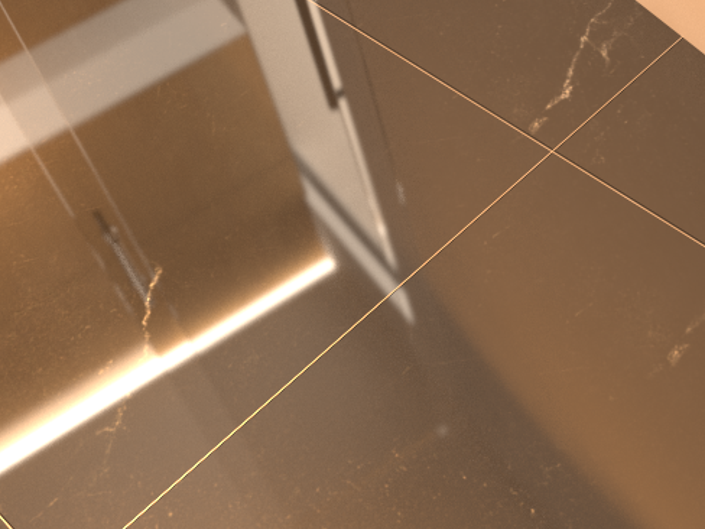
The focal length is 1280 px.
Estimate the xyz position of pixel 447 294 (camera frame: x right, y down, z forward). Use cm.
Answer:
(15, 5, 196)

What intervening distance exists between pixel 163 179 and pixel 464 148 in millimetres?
516

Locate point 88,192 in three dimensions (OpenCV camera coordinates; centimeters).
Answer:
(-44, -12, 225)

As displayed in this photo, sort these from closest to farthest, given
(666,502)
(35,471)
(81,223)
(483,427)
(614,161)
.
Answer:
(666,502) < (483,427) < (35,471) < (614,161) < (81,223)

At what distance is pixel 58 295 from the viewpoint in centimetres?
212

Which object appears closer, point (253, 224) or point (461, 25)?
point (253, 224)

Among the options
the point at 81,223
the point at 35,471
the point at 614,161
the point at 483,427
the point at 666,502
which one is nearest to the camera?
the point at 666,502

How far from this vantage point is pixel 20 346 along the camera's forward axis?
6.81 ft

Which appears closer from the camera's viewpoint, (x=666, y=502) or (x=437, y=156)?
(x=666, y=502)

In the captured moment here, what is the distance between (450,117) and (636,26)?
377 mm

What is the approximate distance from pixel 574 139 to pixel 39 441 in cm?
96

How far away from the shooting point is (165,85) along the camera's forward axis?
7.80ft

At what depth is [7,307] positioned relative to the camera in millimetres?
2131

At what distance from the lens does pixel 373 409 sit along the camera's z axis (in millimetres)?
1866

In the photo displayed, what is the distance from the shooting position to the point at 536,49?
2.24 meters

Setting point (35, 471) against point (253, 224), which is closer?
point (35, 471)

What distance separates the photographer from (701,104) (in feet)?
6.86

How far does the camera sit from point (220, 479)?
1851 mm

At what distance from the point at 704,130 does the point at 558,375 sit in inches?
20.5

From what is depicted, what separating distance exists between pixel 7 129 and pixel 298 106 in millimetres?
533

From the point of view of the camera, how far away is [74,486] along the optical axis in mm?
1896

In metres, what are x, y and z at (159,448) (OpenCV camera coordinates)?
(-0.28, 0.27, 1.90)

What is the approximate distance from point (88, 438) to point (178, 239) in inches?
14.8
